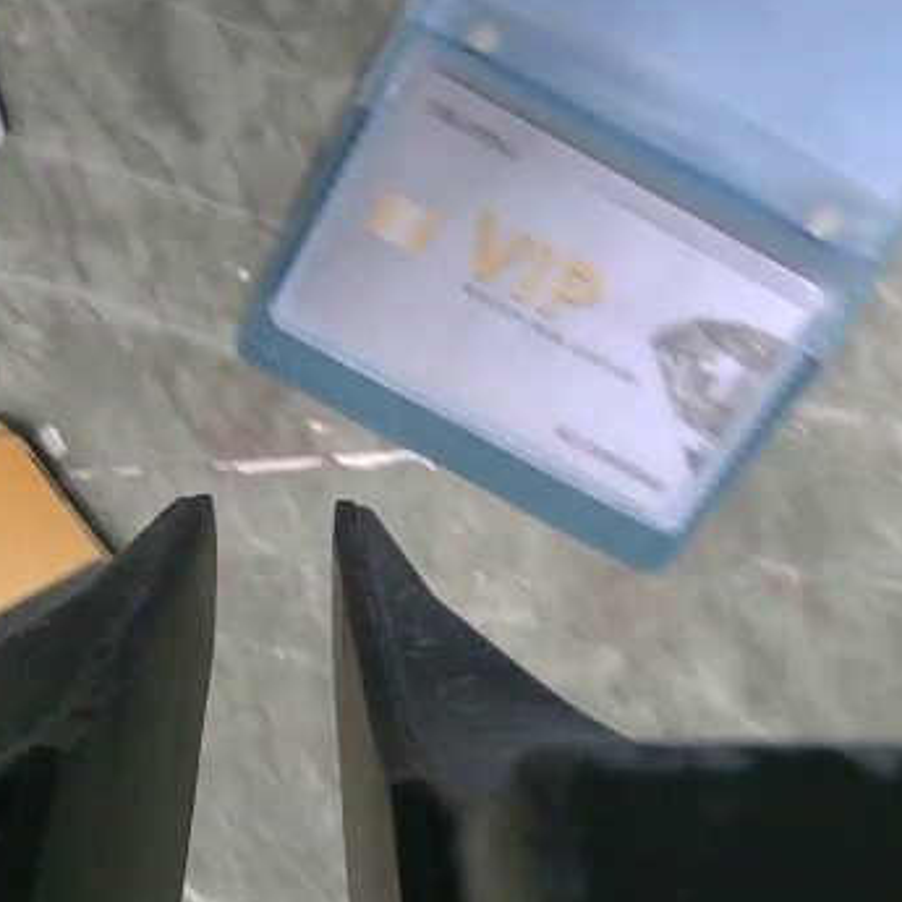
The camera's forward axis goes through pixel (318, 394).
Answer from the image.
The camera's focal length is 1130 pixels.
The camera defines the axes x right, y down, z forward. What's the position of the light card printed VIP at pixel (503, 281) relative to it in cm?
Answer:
(3.6, -2.2, 21.9)
